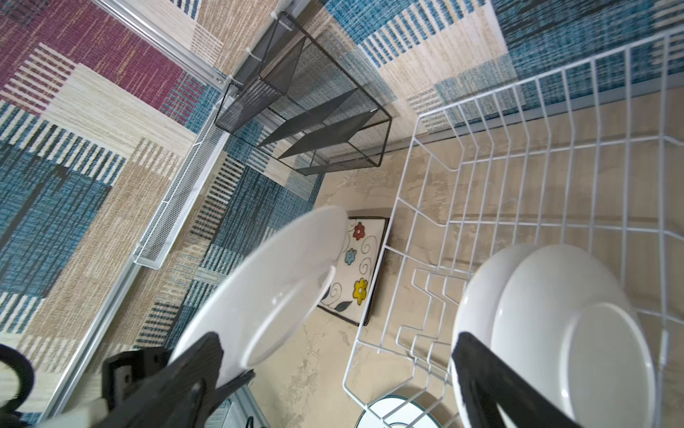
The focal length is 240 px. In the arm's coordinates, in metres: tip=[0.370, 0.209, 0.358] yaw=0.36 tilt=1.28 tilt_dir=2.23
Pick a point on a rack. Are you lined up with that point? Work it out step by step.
Rack: at (552, 168)
Spot straight below the gripper: (542, 395)
Error right in the picture ≈ 0.134 m
Error up in the picture ≈ 0.255 m
Picture right, in the arm's axes = (cos(yaw), sin(yaw)) = (cos(0.36), sin(0.36)) = (0.936, 0.352)
Picture up, in the arm's axes = (-sin(yaw), cos(yaw)) = (-0.352, 0.936)
Move = error right × picture right + error up × picture up = 0.134 × (0.936, 0.352) + 0.255 × (-0.352, 0.936) = (0.036, 0.286) m
Target = tip + move = (0.370, 0.209) + (0.036, 0.286) = (0.406, 0.495) m
Length of the move = √(0.036² + 0.286²) = 0.288 m
Lined up (within 0.02 m)? 0.288 ≥ 0.02, so no
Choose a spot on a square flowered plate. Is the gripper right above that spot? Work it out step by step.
Square flowered plate: at (343, 302)
Spot straight below the gripper: (542, 395)
Error right in the picture ≈ -0.283 m
Error up in the picture ≈ 0.168 m
Picture right, in the arm's axes = (cos(yaw), sin(yaw)) = (cos(0.36), sin(0.36)) = (0.936, 0.352)
Picture up, in the arm's axes = (-sin(yaw), cos(yaw)) = (-0.352, 0.936)
Move = error right × picture right + error up × picture up = -0.283 × (0.936, 0.352) + 0.168 × (-0.352, 0.936) = (-0.324, 0.058) m
Target = tip + move = (0.370, 0.209) + (-0.324, 0.058) = (0.046, 0.267) m
Length of the move = √((-0.324)² + 0.058²) = 0.329 m
Lined up (within 0.02 m)? 0.329 ≥ 0.02, so no
